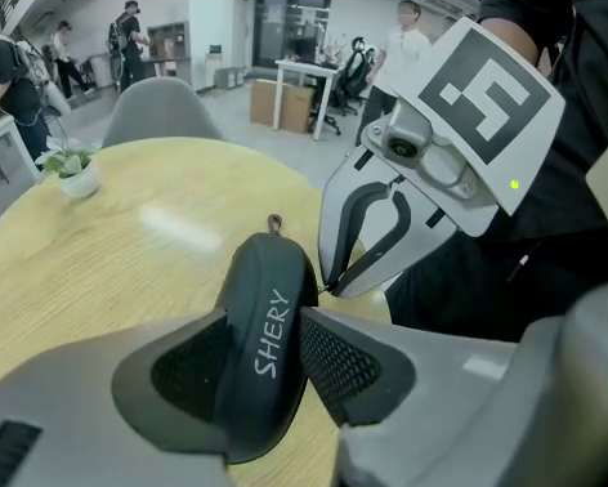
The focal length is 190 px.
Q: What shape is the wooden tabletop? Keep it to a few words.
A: Round
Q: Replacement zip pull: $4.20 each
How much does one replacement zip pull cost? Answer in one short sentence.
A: One replacement zip pull costs $4.20.
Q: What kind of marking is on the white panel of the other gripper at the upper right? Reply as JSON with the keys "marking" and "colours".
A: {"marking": "square blocky fiducial-style marker", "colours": ["black", "white"]}
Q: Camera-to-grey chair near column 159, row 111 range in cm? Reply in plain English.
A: It's 43.2 cm away.
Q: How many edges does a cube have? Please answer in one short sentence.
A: A cube has 12 edges.
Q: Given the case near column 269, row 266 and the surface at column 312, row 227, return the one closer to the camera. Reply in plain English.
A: The case near column 269, row 266 is closer.
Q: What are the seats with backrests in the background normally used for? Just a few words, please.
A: Sitting on
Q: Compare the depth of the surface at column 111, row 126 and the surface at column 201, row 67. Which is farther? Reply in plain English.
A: The surface at column 201, row 67 lies farther out.
